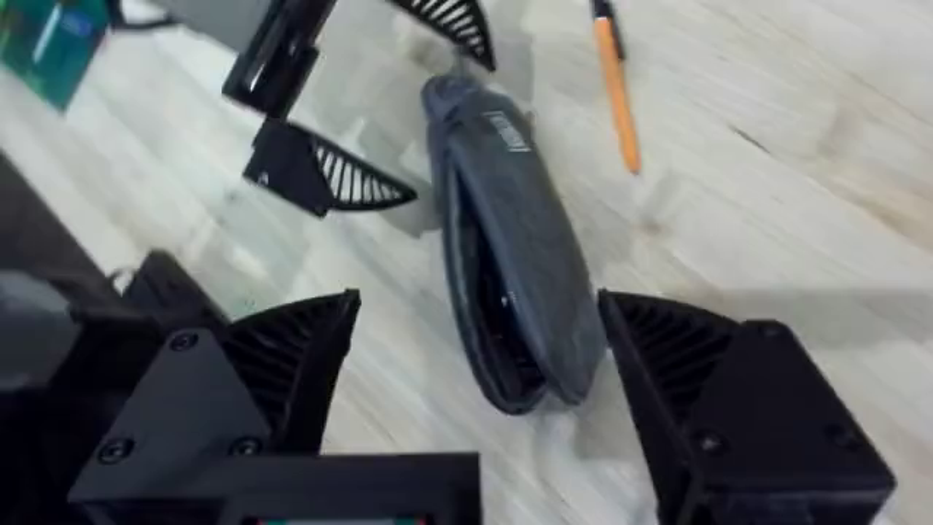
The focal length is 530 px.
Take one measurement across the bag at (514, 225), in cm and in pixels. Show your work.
Actual size ≈ 8.3 cm
Opposite edges: (444, 245), (565, 211)
Size in pixels = √((565 − 444)² + (245 − 211)²) = 126 px
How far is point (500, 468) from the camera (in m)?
0.396
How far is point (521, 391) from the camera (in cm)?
35.2
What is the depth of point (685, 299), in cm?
36.1
